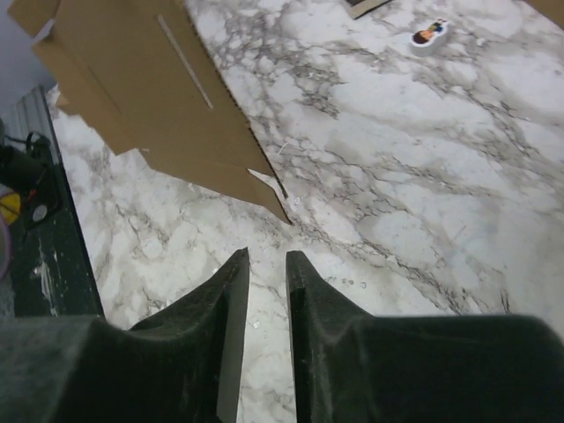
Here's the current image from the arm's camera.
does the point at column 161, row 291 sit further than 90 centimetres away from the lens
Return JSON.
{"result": false}
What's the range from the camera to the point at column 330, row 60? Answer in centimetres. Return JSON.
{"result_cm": 47.1}
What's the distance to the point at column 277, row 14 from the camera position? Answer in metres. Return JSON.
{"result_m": 0.559}
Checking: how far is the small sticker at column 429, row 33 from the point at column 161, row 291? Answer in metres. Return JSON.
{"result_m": 0.443}
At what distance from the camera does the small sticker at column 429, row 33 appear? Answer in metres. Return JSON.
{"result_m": 0.411}
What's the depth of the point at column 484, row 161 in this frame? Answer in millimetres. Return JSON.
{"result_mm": 339}
